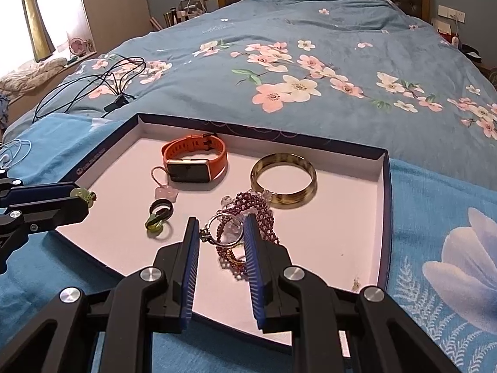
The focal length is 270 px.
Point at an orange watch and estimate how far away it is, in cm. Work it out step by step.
Location: (193, 169)
Edge pixels: (164, 162), (227, 156)
Span in pixels = sqrt((227 - 164)^2 + (162 - 156)^2) = 63 px
Real span: about 6.1 cm
Distance from the camera = focal length * real span / span in pixels = 270 * 6.1 / 63 = 26.1 cm
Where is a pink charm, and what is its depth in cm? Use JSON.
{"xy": [169, 192], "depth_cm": 24.4}
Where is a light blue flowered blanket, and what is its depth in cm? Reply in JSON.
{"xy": [325, 64], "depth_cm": 67.9}
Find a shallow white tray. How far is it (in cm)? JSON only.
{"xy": [337, 235], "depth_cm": 18.9}
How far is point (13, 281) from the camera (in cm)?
18.0
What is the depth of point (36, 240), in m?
0.221
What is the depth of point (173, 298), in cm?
7.2
